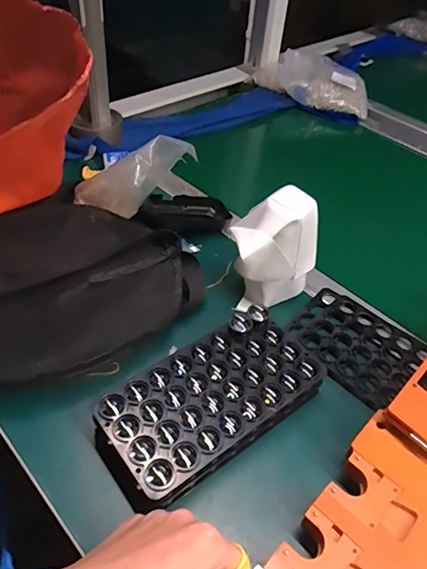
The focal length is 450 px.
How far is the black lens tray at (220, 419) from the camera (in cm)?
40.8
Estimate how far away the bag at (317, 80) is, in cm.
95.2
